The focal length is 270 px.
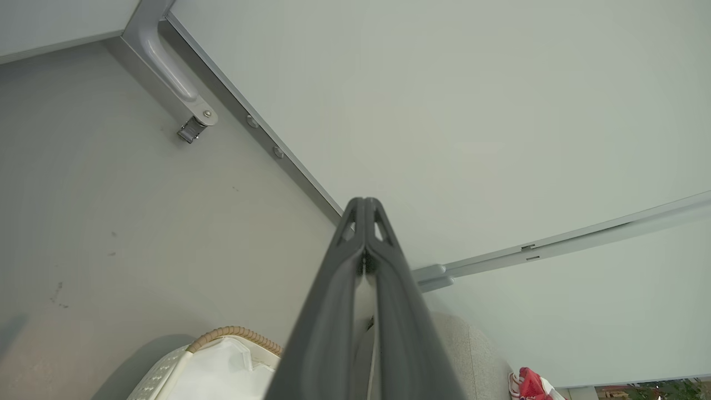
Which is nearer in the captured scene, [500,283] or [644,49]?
[644,49]

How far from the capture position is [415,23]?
458 millimetres

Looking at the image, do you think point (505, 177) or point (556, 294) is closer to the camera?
point (505, 177)

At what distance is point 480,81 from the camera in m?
0.497

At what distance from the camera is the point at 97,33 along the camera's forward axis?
0.383 meters

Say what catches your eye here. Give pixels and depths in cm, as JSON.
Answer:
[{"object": "clothing", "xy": [530, 385], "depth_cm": 51.3}]

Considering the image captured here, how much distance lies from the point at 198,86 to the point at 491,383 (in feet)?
2.784

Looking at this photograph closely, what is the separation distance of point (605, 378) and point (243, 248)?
4.838ft

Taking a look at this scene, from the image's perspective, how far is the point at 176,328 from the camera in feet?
1.343

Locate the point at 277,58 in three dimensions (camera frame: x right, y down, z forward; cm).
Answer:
(-15.3, -26.5, 53.5)

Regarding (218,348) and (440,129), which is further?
(440,129)

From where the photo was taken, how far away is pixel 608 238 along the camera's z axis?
652mm

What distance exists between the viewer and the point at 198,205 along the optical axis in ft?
1.667

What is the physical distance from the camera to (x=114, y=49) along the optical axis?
47.3cm

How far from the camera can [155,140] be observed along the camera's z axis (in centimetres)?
48.4

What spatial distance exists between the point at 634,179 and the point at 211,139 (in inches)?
35.38

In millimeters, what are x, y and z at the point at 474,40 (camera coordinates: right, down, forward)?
(202, -258, 458)

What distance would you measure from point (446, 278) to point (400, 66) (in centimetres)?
63.8
